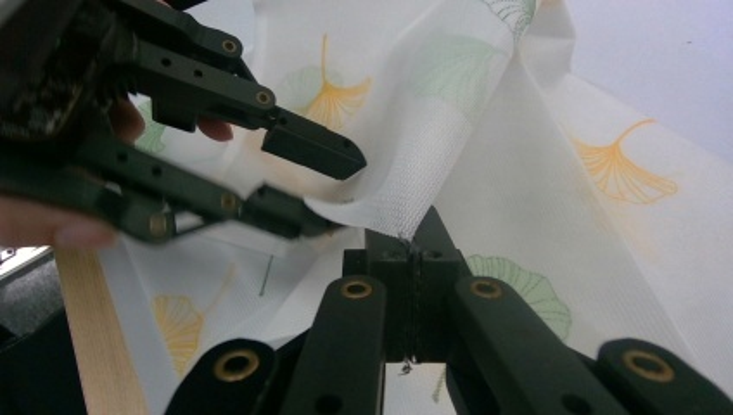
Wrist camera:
So how far away from us is the spot at pixel (261, 293) in this picture? Round it. Answer: 18 centimeters
Q: distance between the spot at pixel (261, 293) and the spot at pixel (123, 249)? Round it. Answer: 9 centimeters
Compute the depth of the spot at pixel (597, 280) in camera coordinates. Round it. Answer: 16 centimeters
Please verify whether the lens is less than 30 centimeters from the spot at pixel (486, 255). Answer yes or no. Answer: yes
What depth would a depth sensor at the camera report for the spot at pixel (158, 64)? Round it. Answer: 14 centimeters
What's the range from the camera to the spot at pixel (548, 351)? Round it. Answer: 6 centimeters
